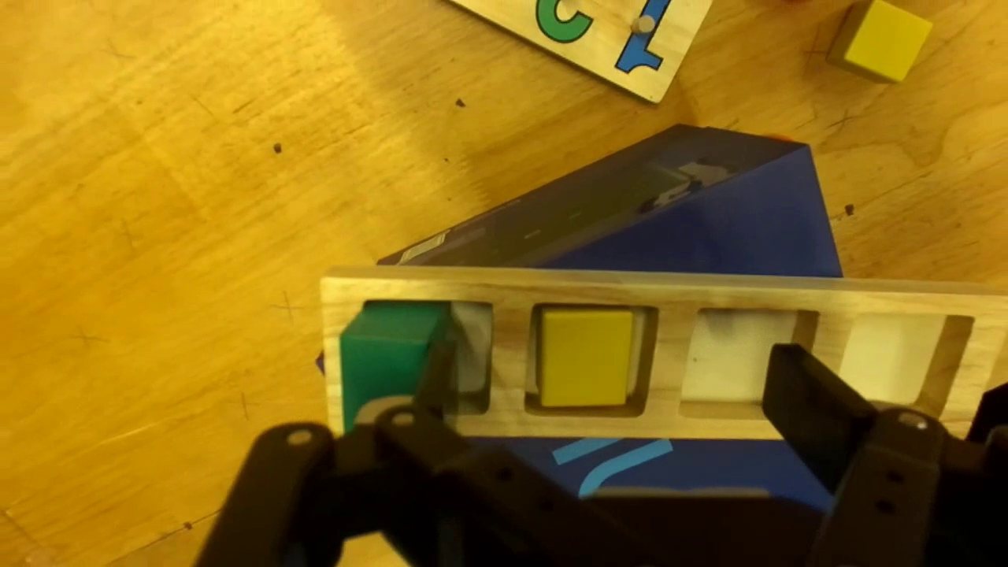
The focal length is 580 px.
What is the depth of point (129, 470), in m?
0.340
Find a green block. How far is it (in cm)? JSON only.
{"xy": [390, 333], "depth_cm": 15.2}
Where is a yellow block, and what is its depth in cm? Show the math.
Position in the image: (586, 335)
Edge pixels: (538, 357), (630, 357)
Size in the image = 630 − 538 = 92 px
True size ≈ 2.8 cm
Depth = focal length × true size / size in the image = 580 × 2.8 / 92 = 17.7 cm
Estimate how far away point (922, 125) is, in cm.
29.4
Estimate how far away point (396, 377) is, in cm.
15.2
